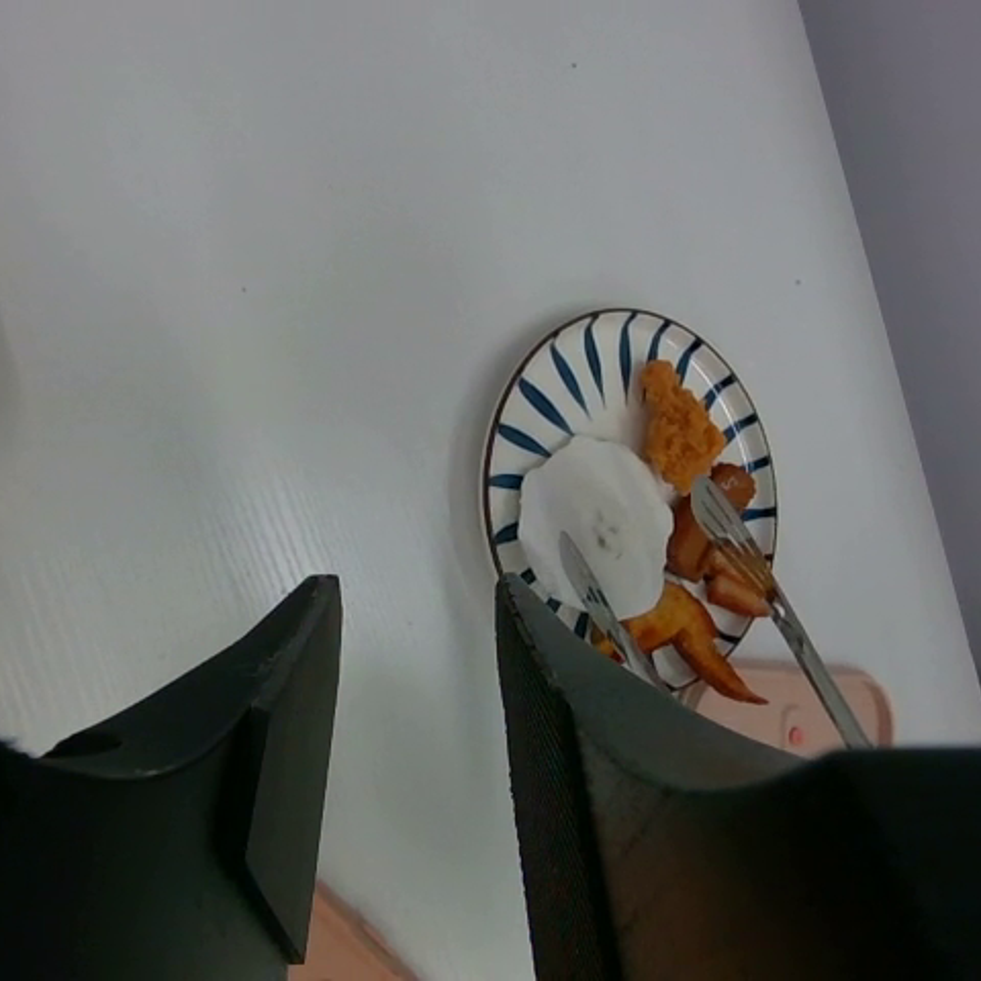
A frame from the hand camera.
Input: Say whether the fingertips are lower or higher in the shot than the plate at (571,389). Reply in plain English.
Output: The fingertips are lower in the shot.
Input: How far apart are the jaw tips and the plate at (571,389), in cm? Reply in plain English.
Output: I'd put it at 28.6 cm.
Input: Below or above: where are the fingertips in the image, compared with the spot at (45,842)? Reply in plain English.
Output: The fingertips appear above the spot at (45,842) in the image.
